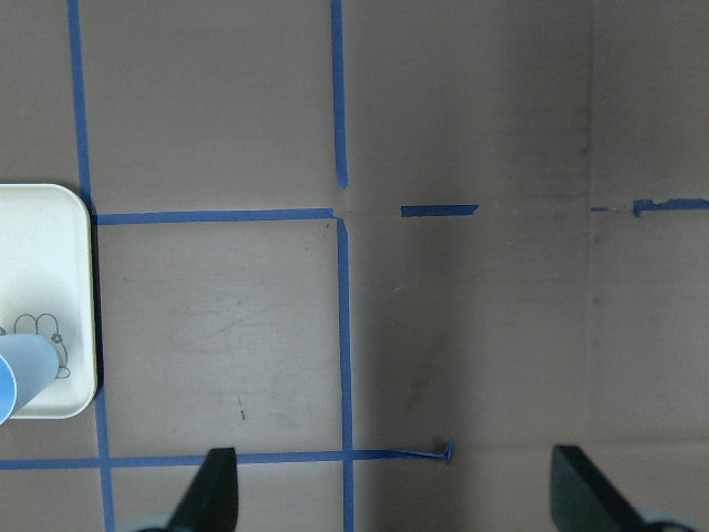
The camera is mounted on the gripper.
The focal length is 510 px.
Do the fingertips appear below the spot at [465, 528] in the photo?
No.
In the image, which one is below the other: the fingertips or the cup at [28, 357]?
The fingertips.
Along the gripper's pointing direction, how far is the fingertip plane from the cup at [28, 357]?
11.0 inches.
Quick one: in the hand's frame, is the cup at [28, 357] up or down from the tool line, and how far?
Down by 1.9 inches.
